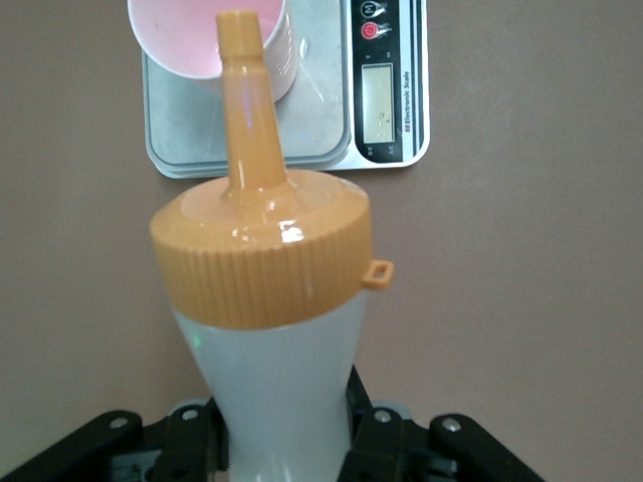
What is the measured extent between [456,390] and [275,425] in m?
0.230

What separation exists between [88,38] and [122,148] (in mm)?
94

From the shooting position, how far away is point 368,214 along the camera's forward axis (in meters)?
0.102

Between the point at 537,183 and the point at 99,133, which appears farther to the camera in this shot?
the point at 99,133

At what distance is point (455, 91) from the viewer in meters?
0.284

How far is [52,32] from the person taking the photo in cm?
32.1

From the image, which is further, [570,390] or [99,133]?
[99,133]

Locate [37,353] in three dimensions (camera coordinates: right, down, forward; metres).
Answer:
(-0.250, 0.097, 0.336)

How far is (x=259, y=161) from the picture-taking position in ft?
0.272

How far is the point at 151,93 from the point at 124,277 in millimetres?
150

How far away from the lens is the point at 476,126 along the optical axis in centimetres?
28.3

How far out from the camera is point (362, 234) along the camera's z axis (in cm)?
8.9

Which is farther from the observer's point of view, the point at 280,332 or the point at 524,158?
the point at 524,158

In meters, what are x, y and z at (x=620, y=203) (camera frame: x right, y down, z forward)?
(0.210, -0.028, 0.273)

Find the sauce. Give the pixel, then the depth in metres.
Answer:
(270, 332), 0.081 metres

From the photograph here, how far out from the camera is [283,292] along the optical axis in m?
0.077

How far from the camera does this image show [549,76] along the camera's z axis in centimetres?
27.5

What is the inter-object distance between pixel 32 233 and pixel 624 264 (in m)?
0.468
